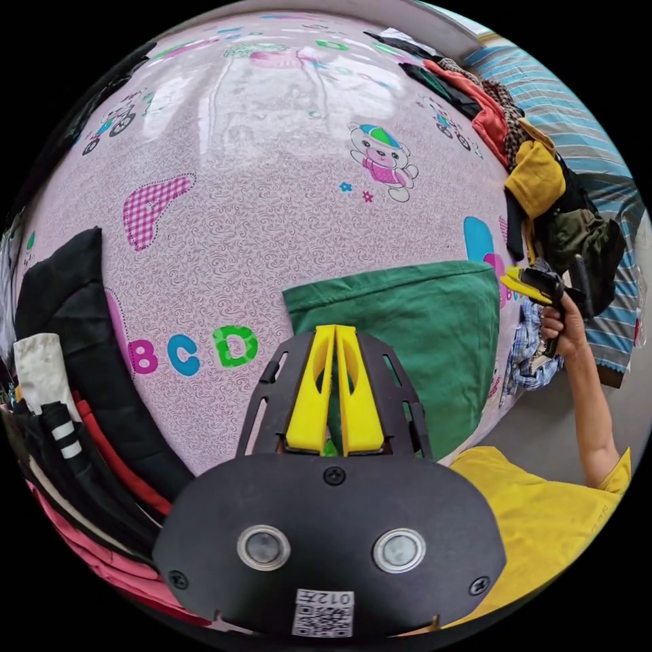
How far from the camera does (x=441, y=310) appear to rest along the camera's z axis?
0.236 m

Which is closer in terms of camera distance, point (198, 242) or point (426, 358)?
point (198, 242)

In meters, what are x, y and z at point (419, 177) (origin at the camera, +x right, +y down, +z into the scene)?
(0.135, -0.231, 0.211)

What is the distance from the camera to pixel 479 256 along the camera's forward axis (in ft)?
0.889

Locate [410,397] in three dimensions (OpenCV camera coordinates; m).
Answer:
(0.036, 0.029, 0.078)

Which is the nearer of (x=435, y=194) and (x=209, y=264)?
(x=209, y=264)

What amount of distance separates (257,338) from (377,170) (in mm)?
251

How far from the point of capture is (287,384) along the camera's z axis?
0.268 ft

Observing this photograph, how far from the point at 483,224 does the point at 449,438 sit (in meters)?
0.418

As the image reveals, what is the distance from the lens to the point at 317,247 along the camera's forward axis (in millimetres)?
184

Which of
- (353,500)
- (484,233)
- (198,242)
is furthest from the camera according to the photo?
(484,233)

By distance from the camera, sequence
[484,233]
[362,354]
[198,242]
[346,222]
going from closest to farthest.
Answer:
[362,354], [198,242], [346,222], [484,233]

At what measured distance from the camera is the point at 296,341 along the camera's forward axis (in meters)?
0.107

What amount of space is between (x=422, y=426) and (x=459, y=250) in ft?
1.002

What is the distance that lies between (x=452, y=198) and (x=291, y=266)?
301 mm

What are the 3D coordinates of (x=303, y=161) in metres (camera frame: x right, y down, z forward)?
(-0.029, -0.190, 0.162)

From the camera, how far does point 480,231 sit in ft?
0.879

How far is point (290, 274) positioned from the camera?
178 mm

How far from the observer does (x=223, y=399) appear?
0.170 meters

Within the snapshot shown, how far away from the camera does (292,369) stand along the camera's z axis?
89 mm

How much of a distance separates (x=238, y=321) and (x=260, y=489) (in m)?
0.149

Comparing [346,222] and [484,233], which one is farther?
[484,233]

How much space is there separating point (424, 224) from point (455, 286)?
101 mm
